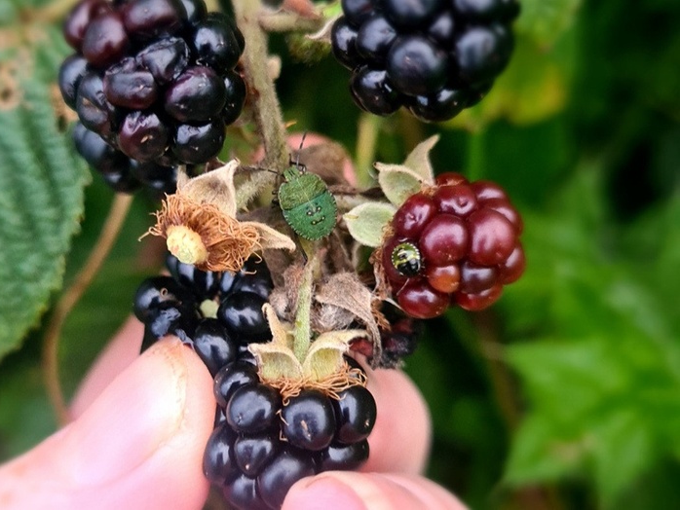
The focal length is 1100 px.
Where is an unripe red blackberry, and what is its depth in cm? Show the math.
Position in the image: (453, 247)
Opposite edges: (395, 297), (509, 200)
Size in pixels = sqrt((509 - 395)^2 + (297 - 200)^2) = 150 px
Physical size ≈ 1.5 cm
Distance = focal length * physical size / size in pixels = 1100 * 1.5 / 150 = 11.0 cm
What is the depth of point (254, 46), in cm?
11.2
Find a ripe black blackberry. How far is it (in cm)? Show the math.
Position in the image: (206, 309)
Opposite edges: (133, 305), (262, 313)
Size in pixels = sqrt((262 - 133)^2 + (313 - 305)^2) = 129 px
Physical size ≈ 1.4 cm
Distance = focal length * physical size / size in pixels = 1100 * 1.4 / 129 = 11.9 cm
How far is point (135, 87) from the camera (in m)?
0.103
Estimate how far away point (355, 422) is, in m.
0.108
